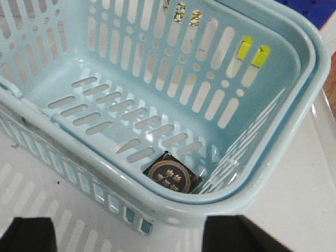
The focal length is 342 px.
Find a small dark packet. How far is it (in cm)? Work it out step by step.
Location: (172, 175)
Edge pixels: (154, 161), (192, 190)
Size in pixels = sqrt((192 - 154)^2 + (190 - 161)^2) = 48 px
True size: about 5.3 cm
Distance = focal length * true size / size in pixels = 342 * 5.3 / 48 = 37.8 cm
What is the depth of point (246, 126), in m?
0.377
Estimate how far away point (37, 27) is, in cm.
41.0
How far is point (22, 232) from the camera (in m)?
0.104
